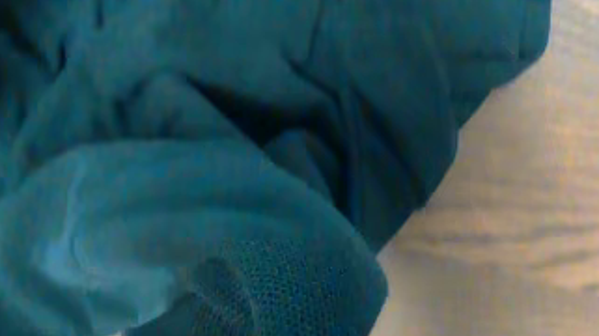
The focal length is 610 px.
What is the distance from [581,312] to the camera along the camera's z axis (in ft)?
1.420

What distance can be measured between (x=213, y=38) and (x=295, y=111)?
0.075 m

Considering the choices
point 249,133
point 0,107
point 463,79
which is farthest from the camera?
point 463,79

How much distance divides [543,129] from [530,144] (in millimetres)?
18

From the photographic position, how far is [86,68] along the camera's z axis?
0.388 meters

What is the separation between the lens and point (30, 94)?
378 millimetres

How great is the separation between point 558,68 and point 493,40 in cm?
6.7

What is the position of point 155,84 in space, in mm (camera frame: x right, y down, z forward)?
(-93, -54, 389)

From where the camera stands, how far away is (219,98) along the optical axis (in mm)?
406

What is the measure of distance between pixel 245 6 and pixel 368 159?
0.138 m

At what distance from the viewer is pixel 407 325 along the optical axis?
404mm

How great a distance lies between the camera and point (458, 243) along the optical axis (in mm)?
426

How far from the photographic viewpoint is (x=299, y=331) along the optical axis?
0.081 m

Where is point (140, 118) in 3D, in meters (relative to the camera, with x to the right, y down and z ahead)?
(-0.101, -0.032, 0.386)

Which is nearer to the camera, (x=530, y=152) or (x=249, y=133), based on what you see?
(x=249, y=133)

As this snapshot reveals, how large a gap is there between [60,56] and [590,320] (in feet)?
1.338

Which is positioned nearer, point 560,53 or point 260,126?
point 260,126

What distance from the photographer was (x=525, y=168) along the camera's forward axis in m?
0.454

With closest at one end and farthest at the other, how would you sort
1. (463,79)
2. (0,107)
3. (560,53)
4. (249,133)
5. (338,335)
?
(338,335) < (0,107) < (249,133) < (463,79) < (560,53)

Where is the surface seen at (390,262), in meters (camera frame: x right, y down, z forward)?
(0.062, 0.064, 0.412)

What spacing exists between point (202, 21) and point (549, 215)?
0.288 metres

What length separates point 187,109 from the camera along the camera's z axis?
0.387 m

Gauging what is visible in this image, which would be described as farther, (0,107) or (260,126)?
(260,126)
